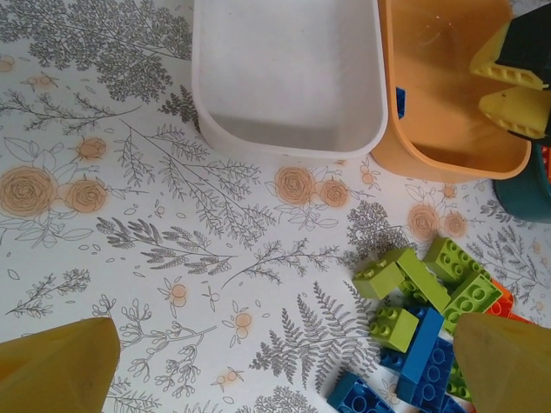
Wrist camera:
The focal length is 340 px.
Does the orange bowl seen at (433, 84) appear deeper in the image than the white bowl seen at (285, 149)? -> yes
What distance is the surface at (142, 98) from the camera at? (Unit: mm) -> roughly 295 mm
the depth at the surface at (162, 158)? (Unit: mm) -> roughly 290 mm
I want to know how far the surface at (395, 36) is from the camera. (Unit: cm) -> roughly 39.1 cm
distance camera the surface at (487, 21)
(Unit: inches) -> roughly 15.0 in
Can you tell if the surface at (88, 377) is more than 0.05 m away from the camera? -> yes
